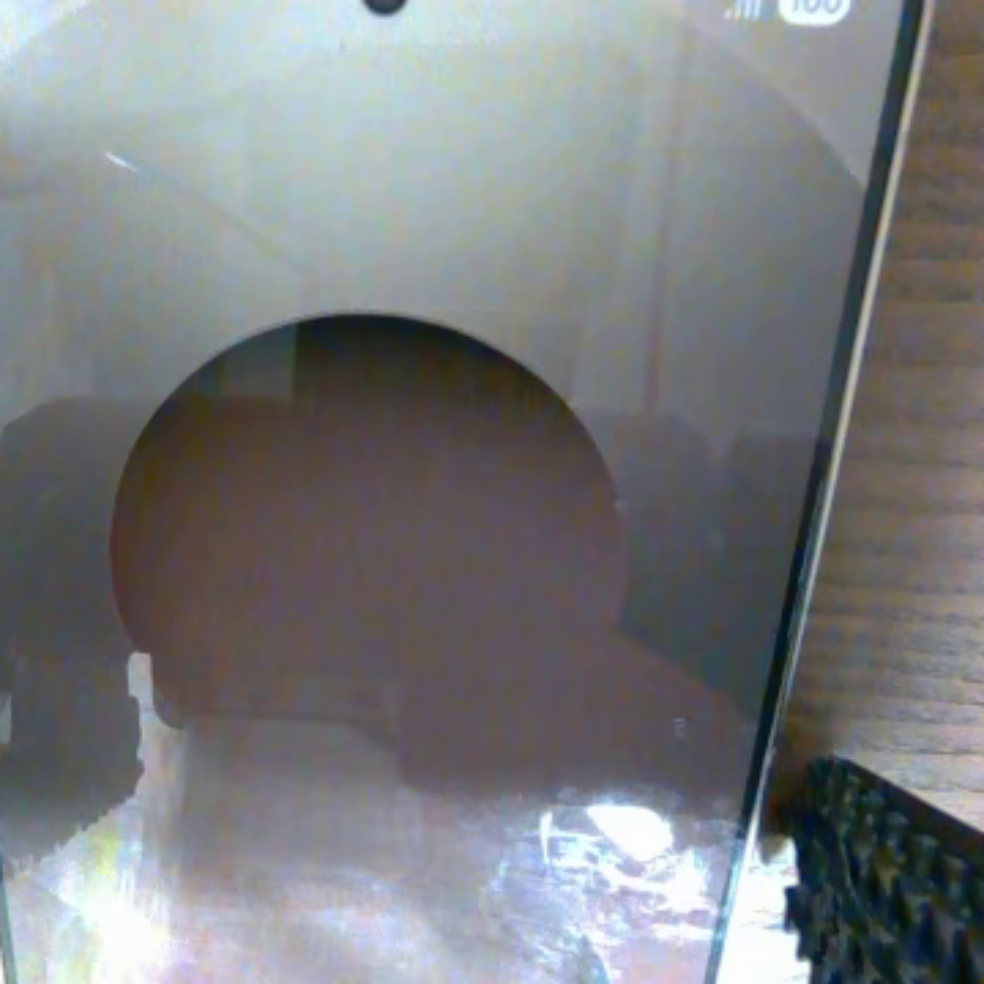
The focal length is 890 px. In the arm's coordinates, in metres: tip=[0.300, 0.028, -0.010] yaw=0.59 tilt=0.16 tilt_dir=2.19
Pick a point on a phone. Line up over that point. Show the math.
Phone: at (389, 274)
Spot straight below the gripper: (367, 807)
Error right in the image ≈ 0.001 m
Error up in the image ≈ 0.056 m
Image right, in the arm's axes = (cos(yaw), sin(yaw)) = (cos(0.59), sin(0.59)) = (0.831, 0.556)
Image up, in the arm's axes = (-sin(yaw), cos(yaw)) = (-0.556, 0.831)
Move = error right · image right + error up · image up = 0.001 · (0.831, 0.556) + 0.056 · (-0.556, 0.831) = (-0.030, 0.047) m
Goal = tip + move = (0.300, 0.028) + (-0.030, 0.047) = (0.270, 0.075) m
Length of the move = √((-0.030)² + 0.047²) = 0.056 m
Lined up before the move (within 0.02 m)? 0.056 ≥ 0.02, so no
